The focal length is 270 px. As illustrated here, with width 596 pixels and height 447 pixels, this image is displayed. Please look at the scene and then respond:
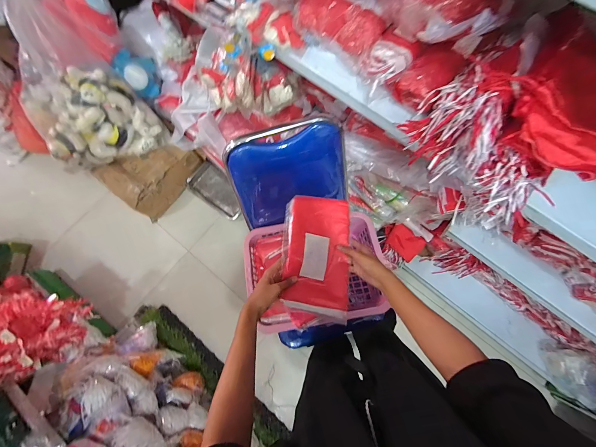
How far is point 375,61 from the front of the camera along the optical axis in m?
0.635

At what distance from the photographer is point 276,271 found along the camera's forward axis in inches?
22.46

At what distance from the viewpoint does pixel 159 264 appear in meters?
1.518

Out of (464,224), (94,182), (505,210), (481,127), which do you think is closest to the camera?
(481,127)

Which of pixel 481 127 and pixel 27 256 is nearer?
pixel 481 127

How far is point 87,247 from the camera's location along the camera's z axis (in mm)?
1379

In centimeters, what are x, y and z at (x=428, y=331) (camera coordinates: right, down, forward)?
(22.7, 18.7, 46.1)

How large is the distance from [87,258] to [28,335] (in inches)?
27.48

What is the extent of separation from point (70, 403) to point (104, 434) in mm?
153

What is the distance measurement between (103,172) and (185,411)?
3.707 ft

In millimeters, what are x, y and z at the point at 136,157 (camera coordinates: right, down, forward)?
(-805, -327, 1324)

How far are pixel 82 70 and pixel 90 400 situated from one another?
3.934ft

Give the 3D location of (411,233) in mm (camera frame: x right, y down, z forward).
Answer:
(502, 42, 1174)

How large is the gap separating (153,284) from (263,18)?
53.96 inches

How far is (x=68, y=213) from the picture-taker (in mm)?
1652

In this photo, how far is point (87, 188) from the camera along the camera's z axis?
1717 millimetres

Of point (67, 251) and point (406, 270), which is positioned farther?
point (67, 251)

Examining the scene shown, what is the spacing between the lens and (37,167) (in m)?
1.564

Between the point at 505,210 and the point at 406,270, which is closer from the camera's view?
the point at 505,210

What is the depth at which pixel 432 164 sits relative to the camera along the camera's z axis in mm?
644

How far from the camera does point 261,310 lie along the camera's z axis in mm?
532

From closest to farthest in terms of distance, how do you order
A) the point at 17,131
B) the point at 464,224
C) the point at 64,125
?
the point at 464,224, the point at 64,125, the point at 17,131

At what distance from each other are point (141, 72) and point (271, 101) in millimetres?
814
